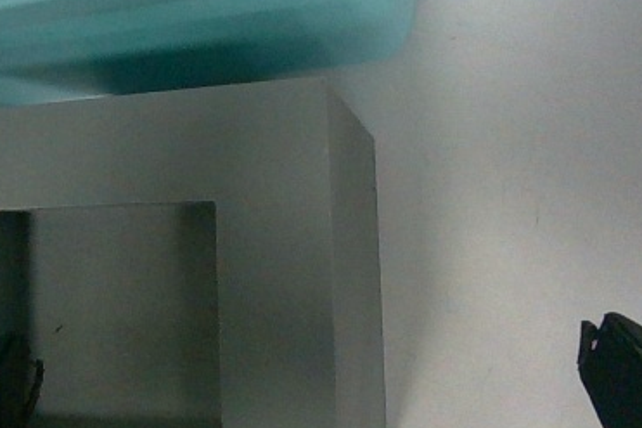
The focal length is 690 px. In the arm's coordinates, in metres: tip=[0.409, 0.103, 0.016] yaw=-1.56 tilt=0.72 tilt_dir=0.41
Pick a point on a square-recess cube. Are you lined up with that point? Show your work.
Square-recess cube: pixel (175, 243)
Where the gripper would land if it went straight down: (299, 331)
Offset right in the image ≈ -0.027 m
Offset up in the image ≈ 0.015 m
Image right, in the arm's axes = (cos(yaw), sin(yaw)) = (cos(-1.56), sin(-1.56)) = (0.011, -1.000)
Image up, in the arm's axes = (-sin(yaw), cos(yaw)) = (1.000, 0.011)
Move = offset right × image right + offset up × image up = -0.027 × (0.011, -1.000) + 0.015 × (1.000, 0.011) = (0.015, 0.027) m
Goal = tip + move = (0.409, 0.103) + (0.015, 0.027) = (0.424, 0.130) m
Length of the move = √(0.015² + 0.027²) = 0.031 m
Lined up (within 0.02 m)? 0.031 ≥ 0.02, so no
